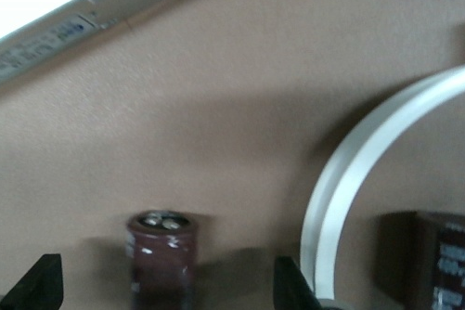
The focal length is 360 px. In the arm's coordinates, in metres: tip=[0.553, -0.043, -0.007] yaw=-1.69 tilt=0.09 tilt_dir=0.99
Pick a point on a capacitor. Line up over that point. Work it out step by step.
Capacitor: at (161, 279)
Spot straight below the gripper: (167, 275)
Offset right in the image ~ 0.002 m
Offset up in the image ~ 0.009 m
Image right, in the arm's axes = (cos(yaw), sin(yaw)) = (cos(-1.69), sin(-1.69)) = (-0.119, -0.993)
Image up, in the arm's axes = (-sin(yaw), cos(yaw)) = (0.993, -0.119)
Move = offset right * image right + offset up * image up = 0.002 * (-0.119, -0.993) + 0.009 * (0.993, -0.119) = (0.009, -0.003) m
New position = tip + move = (0.553, -0.043) + (0.009, -0.003) = (0.562, -0.046) m
Length of the move = sqrt(0.009**2 + (-0.003)**2) = 0.009 m
Lined up already (within 0.02 m)? 0.009 < 0.02, so yes
